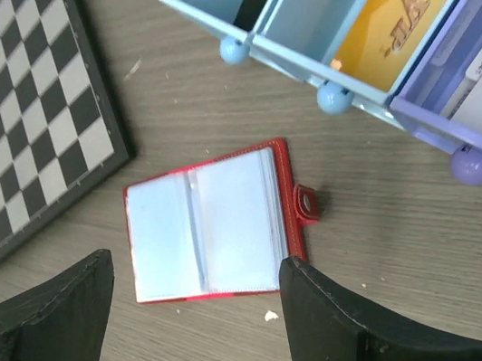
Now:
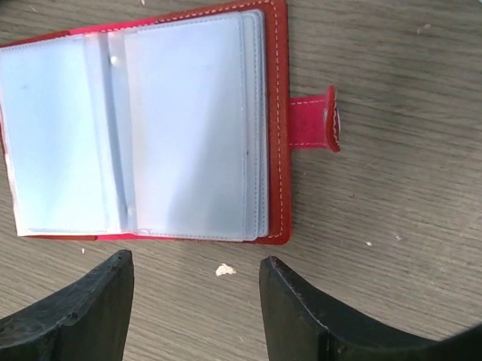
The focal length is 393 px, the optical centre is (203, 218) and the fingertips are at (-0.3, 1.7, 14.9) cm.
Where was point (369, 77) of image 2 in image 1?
[341, 176]
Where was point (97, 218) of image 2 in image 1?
[186, 285]
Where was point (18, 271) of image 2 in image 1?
[136, 331]
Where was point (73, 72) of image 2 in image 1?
[169, 196]
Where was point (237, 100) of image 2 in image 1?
[262, 200]
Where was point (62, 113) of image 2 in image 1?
[164, 220]
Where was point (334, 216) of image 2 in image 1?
[337, 268]
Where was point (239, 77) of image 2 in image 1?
[262, 186]
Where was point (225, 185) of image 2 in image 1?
[261, 253]
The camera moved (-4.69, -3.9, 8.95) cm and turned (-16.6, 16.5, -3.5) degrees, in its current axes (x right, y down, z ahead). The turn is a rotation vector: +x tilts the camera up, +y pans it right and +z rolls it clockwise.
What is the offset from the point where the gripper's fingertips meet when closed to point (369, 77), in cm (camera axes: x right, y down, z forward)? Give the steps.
In image 1: (341, 176)
Lens distortion: small
Without the rotation = (341, 176) rotated by (16.6, -16.5, 3.5) degrees = (233, 65)
Disparity in x = 233 - 369 = -136 px
Pixels from centre = 233 - 203 = 30 px
Depth = (focal length * move right - pixels from centre * move ahead) / disparity = (393 * (-4.69) - 30 * 8.95) / (-136) = (-1843.17 - 268.5) / (-136) = -2111.67 / (-136) = 15.5 cm
Right of the camera = (x - centre x) * depth / focal length = (369 - 203) * 15.5 / 393 = 6.5 cm
Down from the camera = (y - centre y) * depth / focal length = (77 - 218) * 15.5 / 393 = -5.6 cm
Offset = (right, down, depth) - fingertips = (6.5, -5.6, 15.5) - (-0.3, 1.7, 14.9) = (6.8, -7.3, 0.6) cm
Between the fingers? no
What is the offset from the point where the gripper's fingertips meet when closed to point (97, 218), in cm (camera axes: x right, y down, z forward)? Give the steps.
In image 1: (186, 285)
Lens distortion: small
Without the rotation = (186, 285) rotated by (16.6, -16.5, 3.5) degrees = (67, 165)
Disparity in y = 165 - 218 = -53 px
Pixels from centre = 165 - 218 = -53 px
Depth = (focal length * move down - pixels from centre * move ahead) / disparity = (393 * (-3.9) - (-53) * 8.95) / (-53) = (-1532.7 - (-474.35)) / (-53) = -1058.35 / (-53) = 20.0 cm
Right of the camera = (x - centre x) * depth / focal length = (97 - 203) * 20.0 / 393 = -5.4 cm
Down from the camera = (y - centre y) * depth / focal length = (218 - 218) * 20.0 / 393 = 0.0 cm
Offset = (right, down, depth) - fingertips = (-5.4, 0.0, 20.0) - (-0.3, 1.7, 14.9) = (-5.1, -1.7, 5.1) cm
Between the fingers? no
